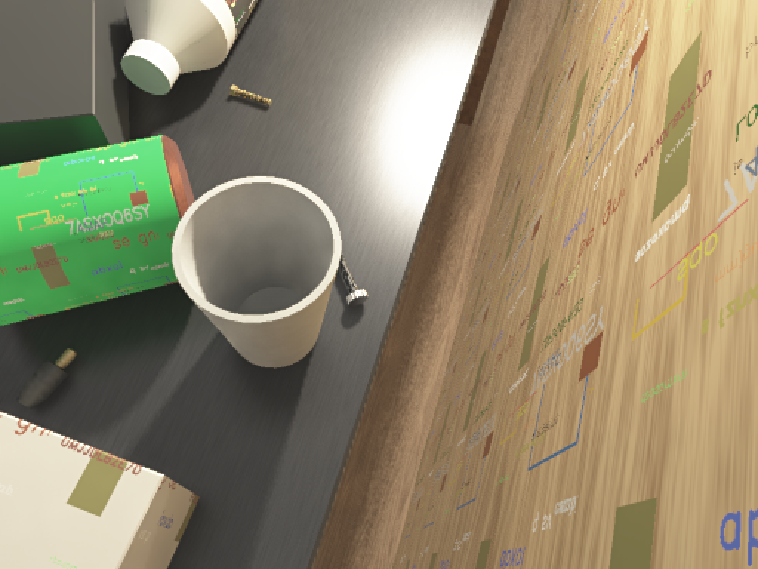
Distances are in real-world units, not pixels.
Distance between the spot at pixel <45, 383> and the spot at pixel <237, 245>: 12 cm
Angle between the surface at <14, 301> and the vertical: 12°
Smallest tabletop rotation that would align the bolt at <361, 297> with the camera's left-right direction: 67°
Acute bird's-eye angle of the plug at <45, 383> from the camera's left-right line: 58°
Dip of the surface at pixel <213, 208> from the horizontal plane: 83°
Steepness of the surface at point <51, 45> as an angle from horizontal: 0°
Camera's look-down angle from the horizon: 64°
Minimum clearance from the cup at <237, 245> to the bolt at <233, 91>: 13 cm
